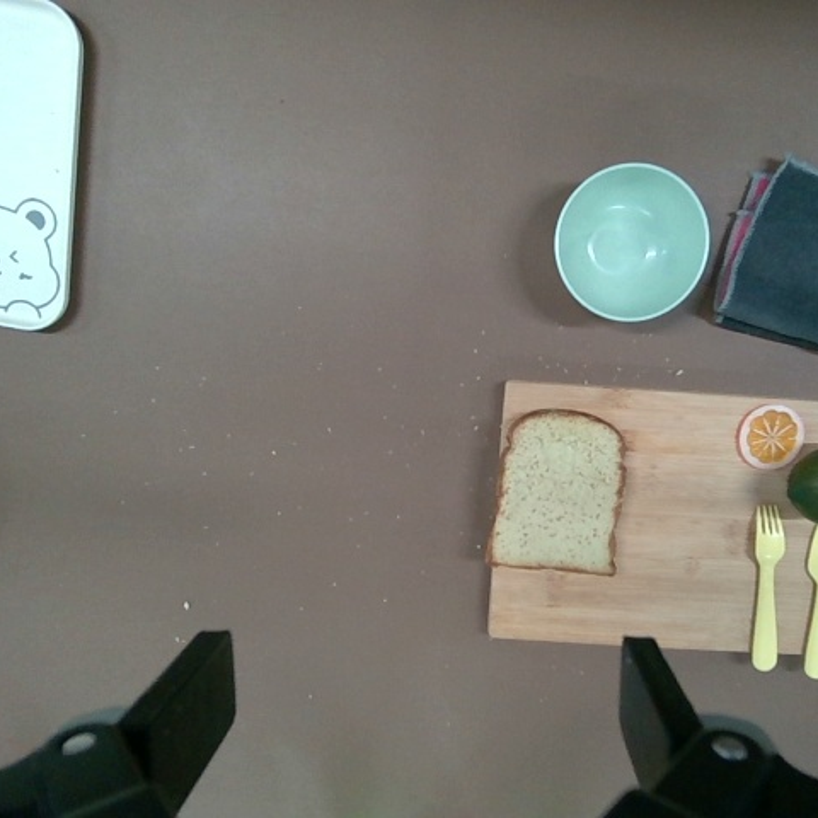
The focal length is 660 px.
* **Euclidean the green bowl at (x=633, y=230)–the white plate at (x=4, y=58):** 53.4 cm.
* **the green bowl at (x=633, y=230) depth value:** 54.0 cm.
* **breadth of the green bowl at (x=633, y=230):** 11.8 cm.
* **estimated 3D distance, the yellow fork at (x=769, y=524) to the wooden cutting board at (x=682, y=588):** 9.5 cm.
